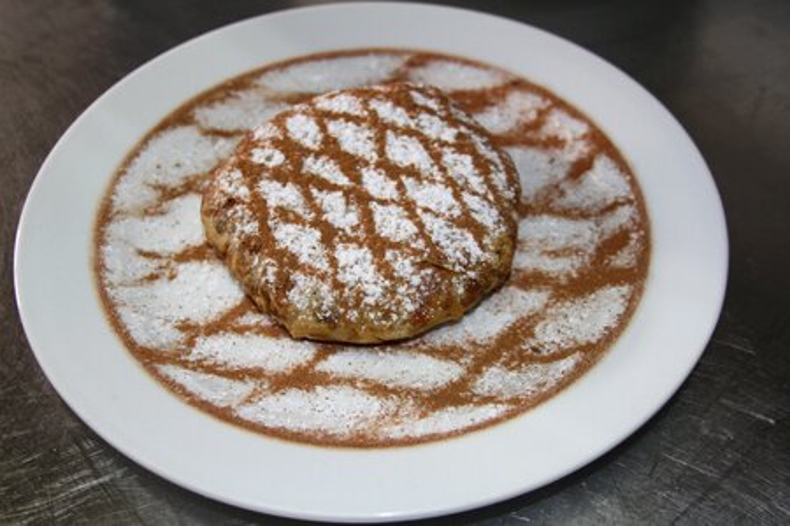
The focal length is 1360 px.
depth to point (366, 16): 24.4 inches
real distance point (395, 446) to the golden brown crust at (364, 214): 3.8 inches
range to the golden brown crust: 20.3 inches
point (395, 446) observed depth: 18.2 inches
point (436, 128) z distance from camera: 21.5 inches
